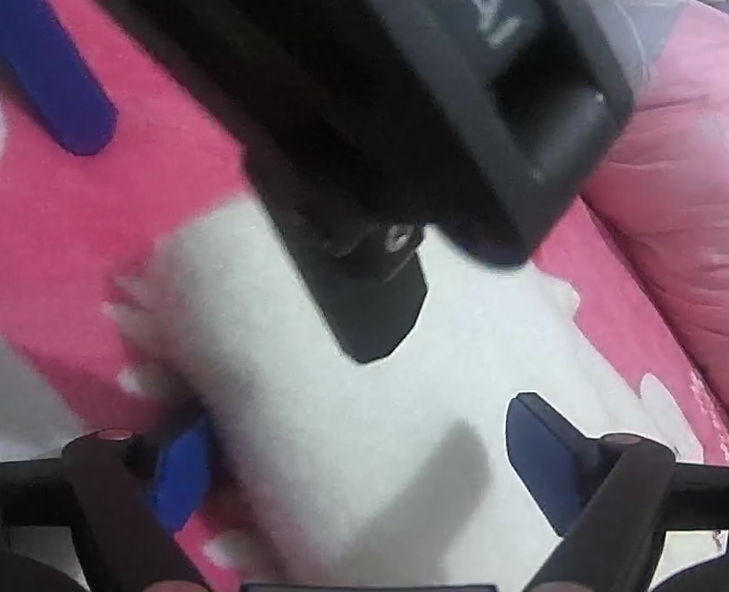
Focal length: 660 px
Find the distance between point (628, 521) and the camera. In metres, please. A rough figure will do. Format: JSON
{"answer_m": 0.07}
Would point (70, 272) be farther from the viewpoint than point (654, 171)? Format: JSON
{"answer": false}
Verify: point (106, 218) has smaller depth from the camera than point (78, 447). Format: JSON
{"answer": false}
